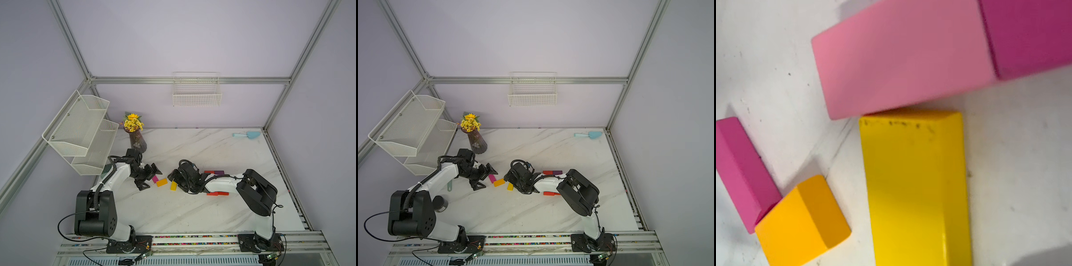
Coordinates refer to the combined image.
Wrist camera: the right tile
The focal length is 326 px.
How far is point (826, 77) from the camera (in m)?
0.113
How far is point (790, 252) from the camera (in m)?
0.157
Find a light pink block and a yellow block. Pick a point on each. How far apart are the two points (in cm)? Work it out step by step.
Light pink block: at (903, 48), depth ~ 8.8 cm
Yellow block: at (918, 242), depth ~ 9.9 cm
Offset in the image plane ~ 5.3 cm
Depth offset = 9.9 - 8.8 = 1.1 cm
Straight-line distance = sqrt(offset in the image plane**2 + depth offset**2) = sqrt(5.3**2 + 1.1**2) = 5.4 cm
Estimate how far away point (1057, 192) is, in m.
0.082
